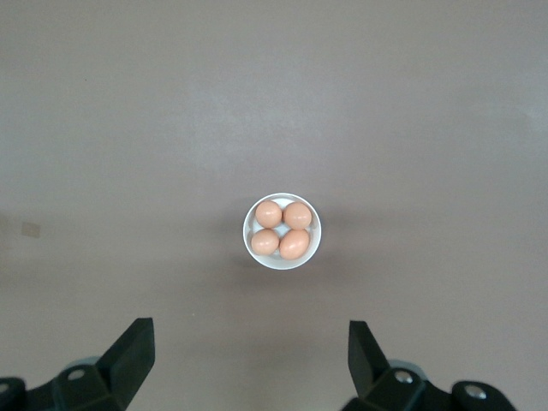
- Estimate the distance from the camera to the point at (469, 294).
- About 22.9 in.
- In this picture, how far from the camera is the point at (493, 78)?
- I'd estimate 20.9 in.
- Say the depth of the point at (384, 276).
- 22.5 in, roughly.
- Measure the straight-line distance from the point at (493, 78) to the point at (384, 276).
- Close to 14.6 in.
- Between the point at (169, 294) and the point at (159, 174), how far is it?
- ~8.1 in
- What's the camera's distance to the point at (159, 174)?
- Approximately 21.2 in.
